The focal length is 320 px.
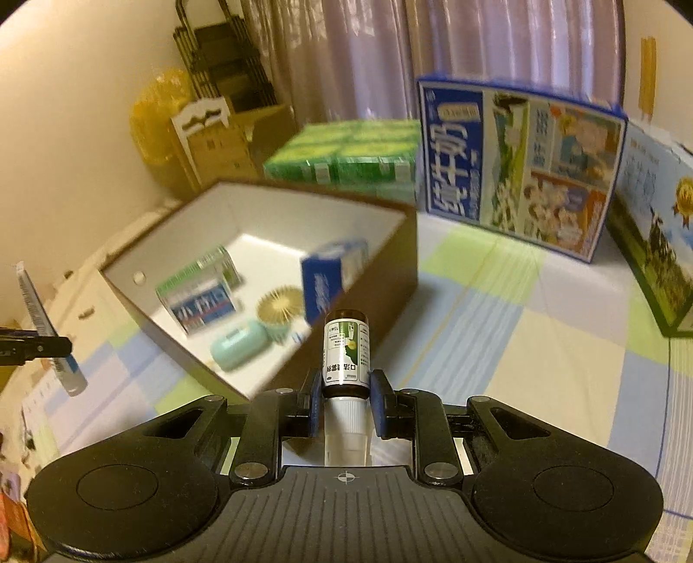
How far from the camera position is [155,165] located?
141.2 cm

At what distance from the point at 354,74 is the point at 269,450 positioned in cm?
170.7

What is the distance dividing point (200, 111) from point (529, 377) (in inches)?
63.74

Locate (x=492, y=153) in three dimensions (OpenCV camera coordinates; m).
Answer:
(0.195, -0.196, 0.375)

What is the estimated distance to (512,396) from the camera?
279 millimetres

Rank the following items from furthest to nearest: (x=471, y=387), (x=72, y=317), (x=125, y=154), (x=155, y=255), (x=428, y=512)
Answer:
(x=125, y=154) > (x=72, y=317) > (x=155, y=255) > (x=471, y=387) > (x=428, y=512)

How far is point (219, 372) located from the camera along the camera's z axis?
1.164 feet

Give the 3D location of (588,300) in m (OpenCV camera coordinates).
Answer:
(0.315, 0.001, 0.338)

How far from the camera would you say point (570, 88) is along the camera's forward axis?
80.1cm

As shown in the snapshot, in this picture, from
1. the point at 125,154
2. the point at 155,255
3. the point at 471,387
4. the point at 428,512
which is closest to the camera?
the point at 428,512

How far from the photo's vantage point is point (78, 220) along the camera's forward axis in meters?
1.172

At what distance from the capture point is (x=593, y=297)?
339mm

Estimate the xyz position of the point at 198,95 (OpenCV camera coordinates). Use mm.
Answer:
(-784, -1075, 1326)

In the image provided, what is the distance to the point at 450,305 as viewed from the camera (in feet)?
1.223

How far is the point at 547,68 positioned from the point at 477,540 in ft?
4.577

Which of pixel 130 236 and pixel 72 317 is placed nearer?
pixel 72 317

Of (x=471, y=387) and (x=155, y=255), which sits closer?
(x=471, y=387)

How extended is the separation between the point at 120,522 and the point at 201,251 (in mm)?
523

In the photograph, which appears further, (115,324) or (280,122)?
(280,122)

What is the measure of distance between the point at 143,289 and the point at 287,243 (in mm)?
240

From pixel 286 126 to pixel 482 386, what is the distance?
1.221 meters

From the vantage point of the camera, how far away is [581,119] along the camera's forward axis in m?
0.262

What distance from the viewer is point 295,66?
143.8 cm
